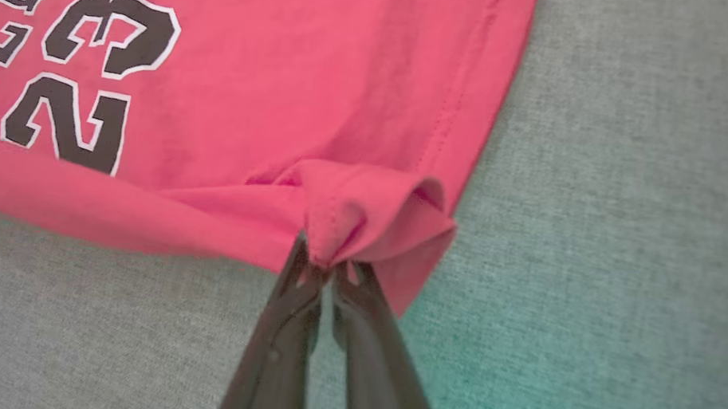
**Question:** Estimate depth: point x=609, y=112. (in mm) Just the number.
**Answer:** 129

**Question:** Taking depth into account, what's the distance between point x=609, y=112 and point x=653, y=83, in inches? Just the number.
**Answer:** 0.7

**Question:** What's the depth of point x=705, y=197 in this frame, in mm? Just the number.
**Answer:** 119

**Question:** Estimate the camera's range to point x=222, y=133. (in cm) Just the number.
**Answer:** 14.6

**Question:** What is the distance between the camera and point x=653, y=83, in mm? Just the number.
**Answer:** 129

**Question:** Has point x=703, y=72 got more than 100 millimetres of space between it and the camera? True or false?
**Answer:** True.

